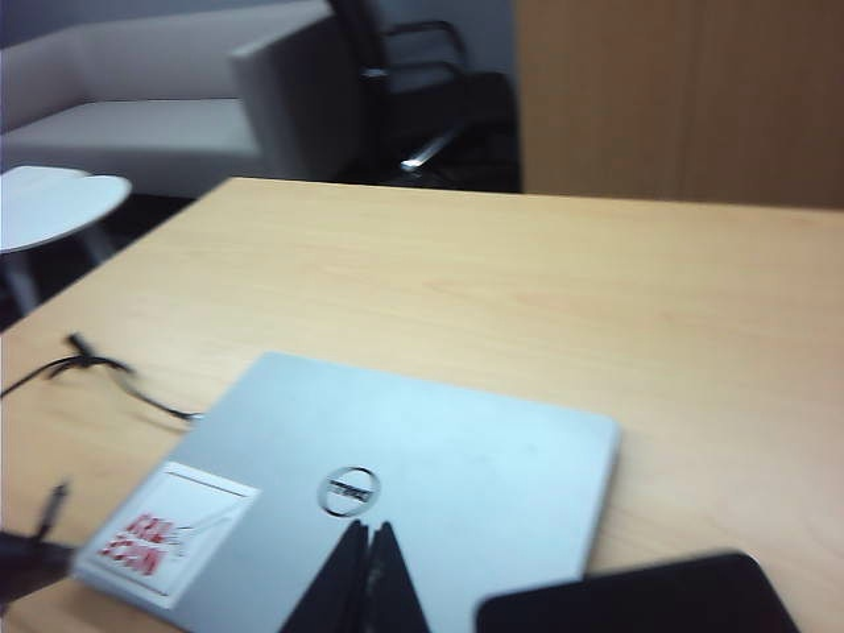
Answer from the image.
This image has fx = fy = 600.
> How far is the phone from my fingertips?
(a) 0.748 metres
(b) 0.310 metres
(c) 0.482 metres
b
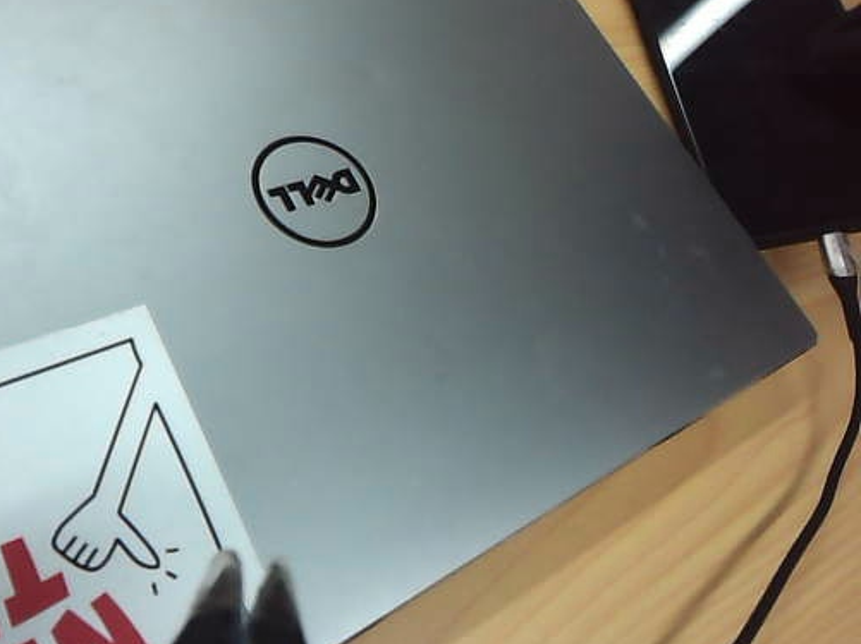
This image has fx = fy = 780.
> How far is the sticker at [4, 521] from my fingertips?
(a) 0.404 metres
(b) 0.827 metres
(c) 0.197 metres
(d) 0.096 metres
d
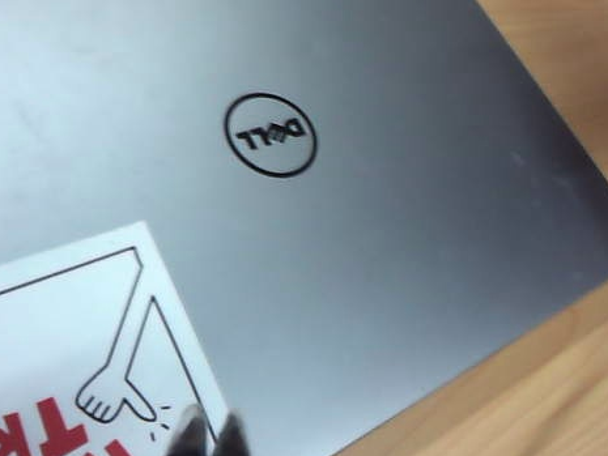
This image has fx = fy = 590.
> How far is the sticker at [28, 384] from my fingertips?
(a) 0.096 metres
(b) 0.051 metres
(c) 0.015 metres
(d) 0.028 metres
a
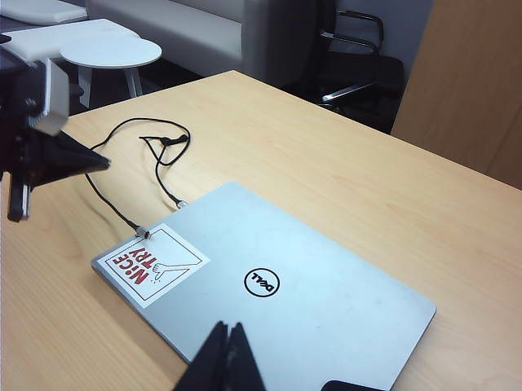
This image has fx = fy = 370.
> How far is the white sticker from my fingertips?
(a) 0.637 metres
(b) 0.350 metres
b
